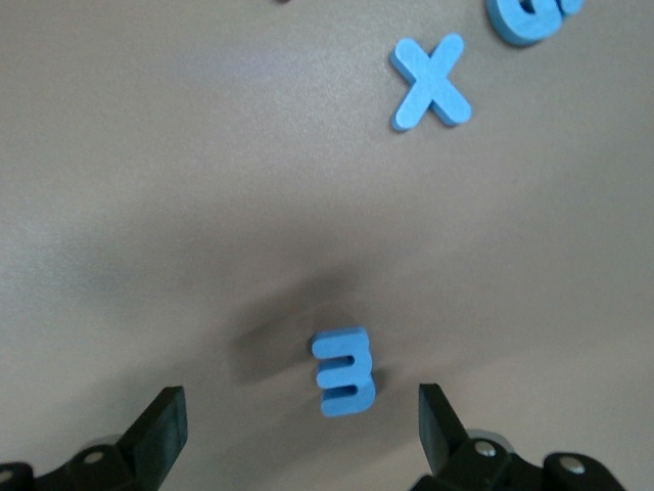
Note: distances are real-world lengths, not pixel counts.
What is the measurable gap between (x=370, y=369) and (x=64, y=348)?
12.7cm

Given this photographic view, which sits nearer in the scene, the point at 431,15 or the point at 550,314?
the point at 431,15

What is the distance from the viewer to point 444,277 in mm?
166

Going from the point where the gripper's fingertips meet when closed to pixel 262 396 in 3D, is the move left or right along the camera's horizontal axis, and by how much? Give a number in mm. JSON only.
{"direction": "left", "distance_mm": 19}

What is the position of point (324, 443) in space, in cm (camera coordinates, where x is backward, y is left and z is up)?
(-17.9, 0.2, -8.9)

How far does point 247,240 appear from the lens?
0.518ft

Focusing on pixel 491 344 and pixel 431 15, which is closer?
pixel 431 15

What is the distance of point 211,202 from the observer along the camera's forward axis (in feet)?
0.505

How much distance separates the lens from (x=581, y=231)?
0.166 m

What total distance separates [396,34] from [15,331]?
0.191m

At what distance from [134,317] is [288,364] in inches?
2.62

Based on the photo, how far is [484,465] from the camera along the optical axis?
0.097m

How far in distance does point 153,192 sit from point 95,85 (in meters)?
0.043

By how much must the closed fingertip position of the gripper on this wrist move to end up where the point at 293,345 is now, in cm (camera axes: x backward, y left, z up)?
(-0.4, 0.4, 1.8)

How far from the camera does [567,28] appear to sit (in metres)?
0.149

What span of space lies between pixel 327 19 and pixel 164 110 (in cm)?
6.9

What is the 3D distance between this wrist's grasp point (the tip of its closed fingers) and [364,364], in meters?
0.028

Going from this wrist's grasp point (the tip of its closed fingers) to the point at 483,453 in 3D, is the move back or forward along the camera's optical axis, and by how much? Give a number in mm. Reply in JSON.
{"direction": "back", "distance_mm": 62}

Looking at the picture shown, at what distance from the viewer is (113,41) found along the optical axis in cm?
14.0

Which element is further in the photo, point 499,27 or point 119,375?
point 119,375

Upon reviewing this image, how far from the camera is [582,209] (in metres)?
0.164

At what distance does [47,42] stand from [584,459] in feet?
0.685

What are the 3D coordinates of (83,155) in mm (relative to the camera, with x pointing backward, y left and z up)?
(-147, 93, 34)

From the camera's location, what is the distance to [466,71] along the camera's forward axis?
15.0cm

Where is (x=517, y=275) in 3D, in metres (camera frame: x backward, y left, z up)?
(-0.168, -0.080, -0.012)
